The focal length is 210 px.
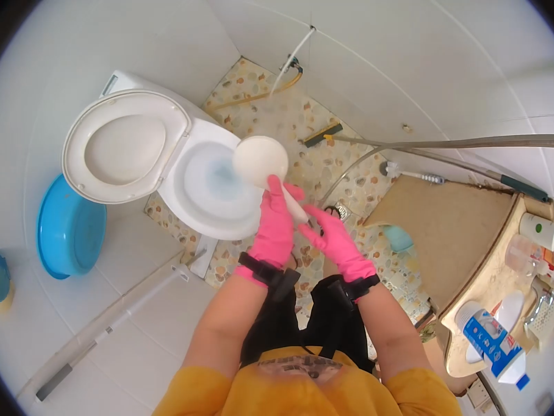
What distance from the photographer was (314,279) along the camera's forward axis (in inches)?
45.87

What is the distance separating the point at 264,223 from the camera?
37.3 centimetres

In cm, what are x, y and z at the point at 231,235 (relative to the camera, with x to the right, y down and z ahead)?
(-15.8, 9.1, 71.4)

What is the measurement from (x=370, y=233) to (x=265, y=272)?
0.871 meters

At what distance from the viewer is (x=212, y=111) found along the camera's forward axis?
1.041m

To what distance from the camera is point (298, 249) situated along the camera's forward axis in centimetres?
109.6

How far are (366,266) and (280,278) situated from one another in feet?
0.541

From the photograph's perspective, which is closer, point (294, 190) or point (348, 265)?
point (348, 265)

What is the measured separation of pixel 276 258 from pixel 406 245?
2.404 feet

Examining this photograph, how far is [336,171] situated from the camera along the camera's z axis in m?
1.026

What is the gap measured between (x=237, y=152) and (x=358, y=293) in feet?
1.131

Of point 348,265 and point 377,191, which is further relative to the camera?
point 377,191

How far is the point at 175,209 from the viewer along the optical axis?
735mm

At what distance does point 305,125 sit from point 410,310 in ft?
4.314

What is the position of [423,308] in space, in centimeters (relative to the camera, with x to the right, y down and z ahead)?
(98.1, 66.3, 105.7)

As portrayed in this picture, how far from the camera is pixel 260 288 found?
0.347 m

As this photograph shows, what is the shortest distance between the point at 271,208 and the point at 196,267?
992mm

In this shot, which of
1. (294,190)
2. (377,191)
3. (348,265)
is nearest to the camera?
(348,265)

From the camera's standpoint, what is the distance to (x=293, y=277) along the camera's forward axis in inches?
14.92

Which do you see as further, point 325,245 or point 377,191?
point 377,191

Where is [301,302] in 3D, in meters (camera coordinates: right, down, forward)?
(0.143, 0.552, 1.155)

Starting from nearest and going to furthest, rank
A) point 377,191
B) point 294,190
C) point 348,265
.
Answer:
point 348,265, point 294,190, point 377,191

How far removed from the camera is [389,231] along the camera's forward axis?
34.07 inches
